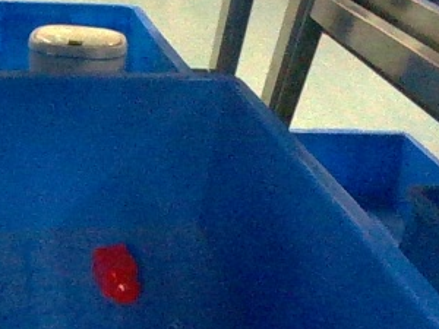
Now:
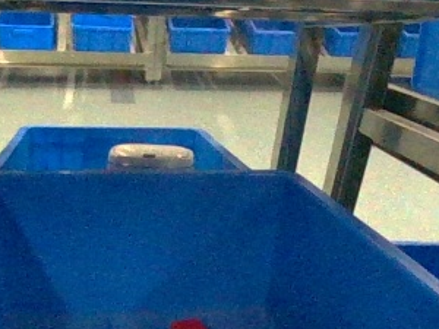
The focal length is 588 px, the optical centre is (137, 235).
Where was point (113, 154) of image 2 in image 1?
[34, 40]
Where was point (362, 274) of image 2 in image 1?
[301, 213]
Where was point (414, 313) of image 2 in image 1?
[355, 271]
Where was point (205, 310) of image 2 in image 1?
[133, 227]
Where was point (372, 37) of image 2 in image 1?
out of view
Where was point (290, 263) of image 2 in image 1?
[225, 182]
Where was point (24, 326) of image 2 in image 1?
out of view
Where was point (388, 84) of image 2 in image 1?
out of view
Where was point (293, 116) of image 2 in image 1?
out of view
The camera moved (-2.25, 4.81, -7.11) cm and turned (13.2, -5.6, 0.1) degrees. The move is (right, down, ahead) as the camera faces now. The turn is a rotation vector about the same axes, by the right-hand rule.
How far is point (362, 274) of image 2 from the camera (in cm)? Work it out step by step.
In image 1: (301, 213)
Lens distortion: small
Without the rotation = (301, 213) rotated by (-13.2, 5.6, -0.1) degrees = (369, 351)
Parallax in y = 351 - 274 = 77 px
Pixels from centre = 351 - 235 = 116 px
Depth = (focal length * move down - pixels from centre * move ahead) / parallax = (588 * 4.81 - 116 * (-7.11)) / 77 = (2828.28 - (-824.76)) / 77 = 3653.04 / 77 = 47.4 cm
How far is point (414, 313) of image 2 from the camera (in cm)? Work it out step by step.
In image 1: (355, 271)
Lens distortion: small
Without the rotation = (355, 271) rotated by (-13.2, 5.6, -0.1) degrees = (435, 416)
Parallax in y = 416 - 313 = 103 px
Pixels from centre = 416 - 235 = 181 px
Depth = (focal length * move down - pixels from centre * move ahead) / parallax = (588 * 4.81 - 181 * (-7.11)) / 103 = (2828.28 - (-1286.91)) / 103 = 4115.19 / 103 = 40.0 cm
